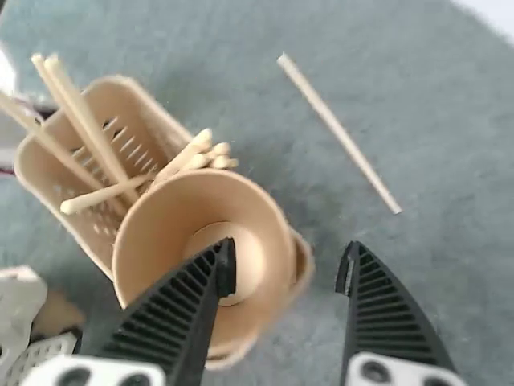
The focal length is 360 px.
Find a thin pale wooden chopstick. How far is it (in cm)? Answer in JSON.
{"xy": [284, 60], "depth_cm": 37.9}
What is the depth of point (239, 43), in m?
0.38
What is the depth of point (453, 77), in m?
0.37
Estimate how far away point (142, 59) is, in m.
0.38
